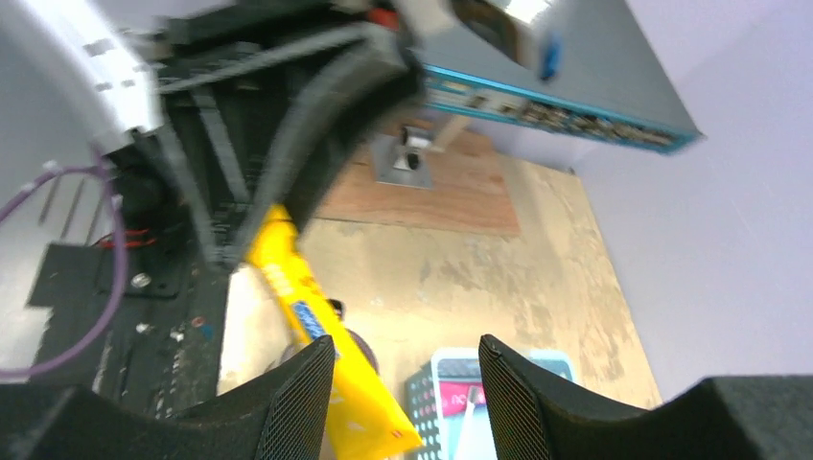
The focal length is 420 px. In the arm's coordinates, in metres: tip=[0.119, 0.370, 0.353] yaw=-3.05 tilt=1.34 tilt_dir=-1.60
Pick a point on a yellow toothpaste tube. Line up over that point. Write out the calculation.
Yellow toothpaste tube: pixel (371, 430)
Going straight down, the gripper lands at: (350, 375)
Gap right in the image ≈ 0.016 m
Gap up in the image ≈ -0.021 m
Image right, in the arm's axes = (cos(yaw), sin(yaw)) = (cos(-3.05), sin(-3.05)) = (-0.996, -0.091)
Image up, in the arm's axes = (-sin(yaw), cos(yaw)) = (0.091, -0.996)
Move = gap right × image right + gap up × image up = 0.016 × (-0.996, -0.091) + (-0.021) × (0.091, -0.996) = (-0.018, 0.019) m
Target = tip + move = (0.119, 0.370) + (-0.018, 0.019) = (0.101, 0.389) m
Length of the move = √((-0.018)² + 0.019²) = 0.026 m
Lined up before moving (within 0.02 m)? 0.026 ≥ 0.02, so no
